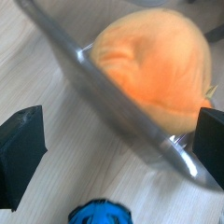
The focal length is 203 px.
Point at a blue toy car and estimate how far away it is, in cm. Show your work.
Location: (100, 215)
Edges: (72, 211), (130, 211)
Apparent size = 130 − 72 = 58 px
Actual size ≈ 6.1 cm
Depth = focal length × actual size / apparent size = 203 × 6.1 / 58 = 21.3 cm
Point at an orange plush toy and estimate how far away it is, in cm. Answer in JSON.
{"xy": [155, 65], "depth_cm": 19.1}
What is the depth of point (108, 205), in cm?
20.8
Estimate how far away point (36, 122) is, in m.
0.095
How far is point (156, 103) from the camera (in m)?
0.190
